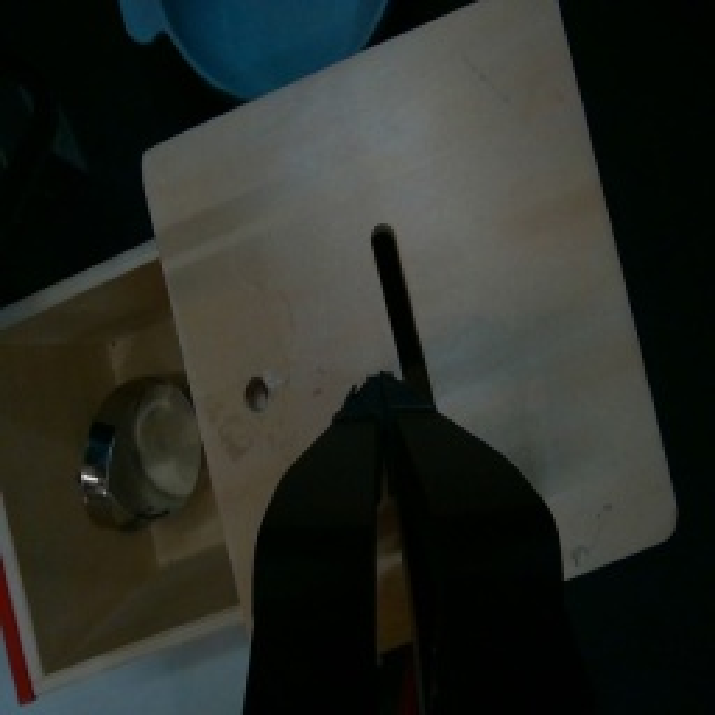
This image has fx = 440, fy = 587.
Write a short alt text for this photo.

A dark gripper reaches over a wooden board with a slot, partly covering an open wooden box that holds a shiny metal object.

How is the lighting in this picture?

Dim and underexposed

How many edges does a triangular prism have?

Nine

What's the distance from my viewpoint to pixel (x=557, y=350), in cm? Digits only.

13.9

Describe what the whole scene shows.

A black gripper is in front of a pale wooden board that has a long slot and a small round hole. The board partly covers an open wooden box with a shiny round metal object inside. Part of a blue item shows at the top, against a dark background.

